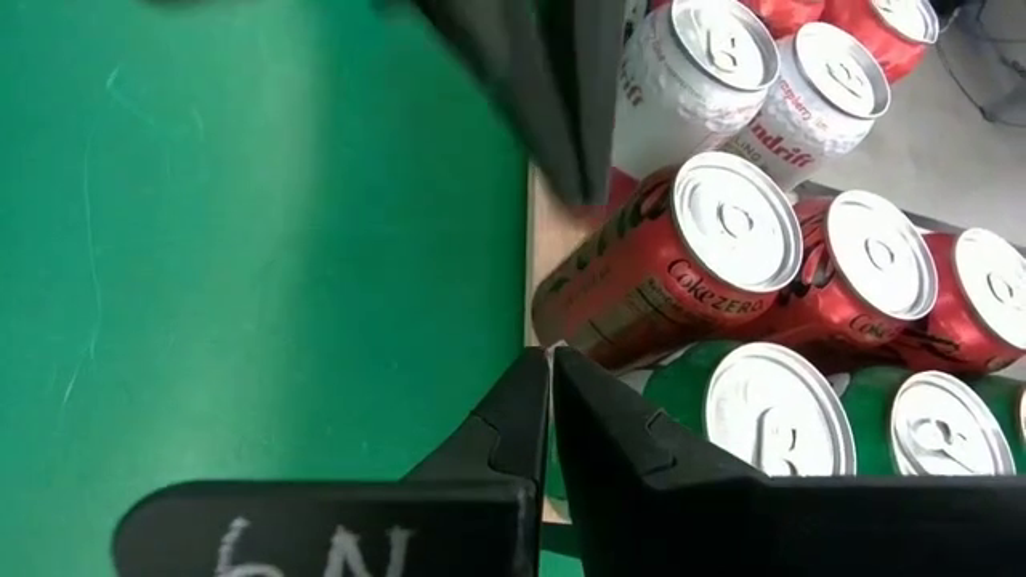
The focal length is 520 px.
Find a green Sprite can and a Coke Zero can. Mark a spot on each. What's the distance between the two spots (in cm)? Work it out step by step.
Green Sprite can: pixel (746, 393), depth ≈ 15.2 cm
Coke Zero can: pixel (685, 265), depth ≈ 16.7 cm
Gap across the image ≈ 4.0 cm
Depth gap = 16.7 - 15.2 = 1.5 cm
Distance = √(gap across the image² + depth gap²) = √(4.0² + 1.5²) = 4.3 cm
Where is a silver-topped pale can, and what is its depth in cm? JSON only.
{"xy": [828, 98], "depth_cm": 22.8}
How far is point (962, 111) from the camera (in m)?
2.320
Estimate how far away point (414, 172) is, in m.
0.335
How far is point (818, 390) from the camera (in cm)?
16.2
